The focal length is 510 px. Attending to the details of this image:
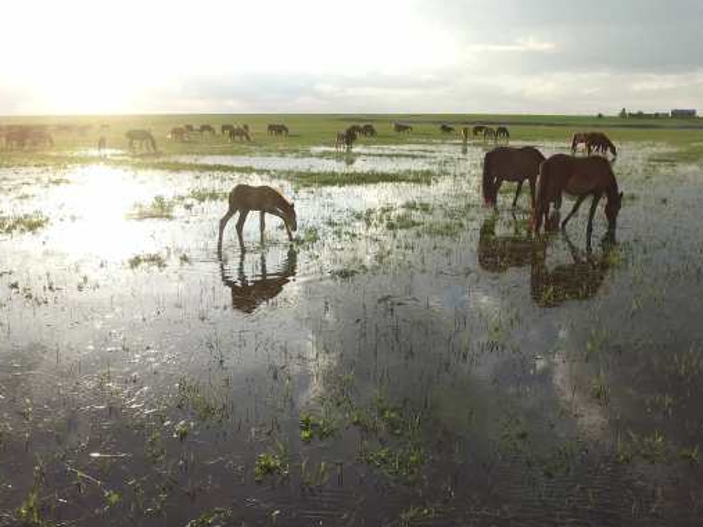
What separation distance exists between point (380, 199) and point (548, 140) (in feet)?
151

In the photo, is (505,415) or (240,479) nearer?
(240,479)

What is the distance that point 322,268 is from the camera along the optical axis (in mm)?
11497

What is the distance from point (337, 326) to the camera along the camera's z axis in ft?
27.8

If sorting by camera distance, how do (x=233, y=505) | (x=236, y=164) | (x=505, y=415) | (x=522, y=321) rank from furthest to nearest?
(x=236, y=164), (x=522, y=321), (x=505, y=415), (x=233, y=505)

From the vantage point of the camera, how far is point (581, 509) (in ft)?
15.4

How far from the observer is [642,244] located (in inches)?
530

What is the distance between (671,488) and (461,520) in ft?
6.92

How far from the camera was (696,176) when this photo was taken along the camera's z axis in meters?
26.0

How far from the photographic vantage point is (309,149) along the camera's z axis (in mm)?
47779

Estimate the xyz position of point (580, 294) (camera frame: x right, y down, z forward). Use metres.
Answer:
(4.40, 0.60, 10.04)

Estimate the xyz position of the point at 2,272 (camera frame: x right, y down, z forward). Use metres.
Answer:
(-7.71, 0.20, 10.91)

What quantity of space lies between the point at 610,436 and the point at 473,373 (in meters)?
1.80

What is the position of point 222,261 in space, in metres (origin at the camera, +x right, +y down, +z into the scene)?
(-3.08, -0.05, 11.99)

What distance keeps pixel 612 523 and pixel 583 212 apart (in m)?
14.8

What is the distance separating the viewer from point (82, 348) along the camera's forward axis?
7561 millimetres

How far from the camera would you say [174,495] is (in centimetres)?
472

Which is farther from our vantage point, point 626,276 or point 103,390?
point 626,276

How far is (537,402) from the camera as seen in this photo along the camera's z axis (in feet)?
20.8

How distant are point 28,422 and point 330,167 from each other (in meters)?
27.4

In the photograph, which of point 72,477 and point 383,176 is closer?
point 72,477

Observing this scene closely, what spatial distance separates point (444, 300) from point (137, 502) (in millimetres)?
6435

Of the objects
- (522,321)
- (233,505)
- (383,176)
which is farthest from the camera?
(383,176)
